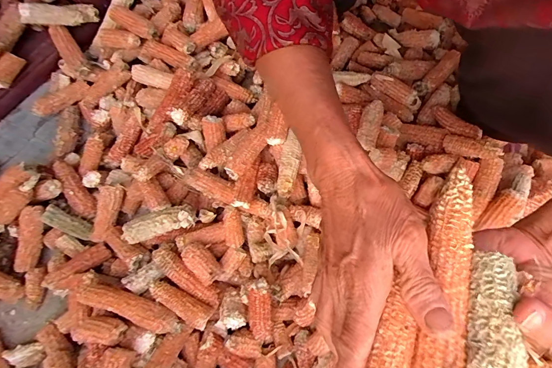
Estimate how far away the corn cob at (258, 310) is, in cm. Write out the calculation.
Edge pixels: (258, 278), (260, 342)
True span ≈ 8.5 cm
Span in the image = √((260 − 258)² + (342 − 278)²) = 64 px
Focal length ≈ 340 px
Distance from the camera = focal length × true span ÷ span in the image = 340 × 8.5 ÷ 64 = 45.2 cm
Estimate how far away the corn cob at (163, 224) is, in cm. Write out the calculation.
Edge pixels: (122, 234), (194, 211)
True span ≈ 11.1 cm
Span in the image = √((194 − 122)² + (234 − 211)²) = 76 px
Distance from the camera = focal length × true span ÷ span in the image = 340 × 11.1 ÷ 76 = 49.7 cm
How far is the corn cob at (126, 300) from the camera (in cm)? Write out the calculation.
Edge pixels: (77, 284), (176, 329)
True span ≈ 14.5 cm
Span in the image = √((176 − 77)² + (329 − 284)²) = 109 px
Distance from the camera = focal length × true span ÷ span in the image = 340 × 14.5 ÷ 109 = 45.2 cm
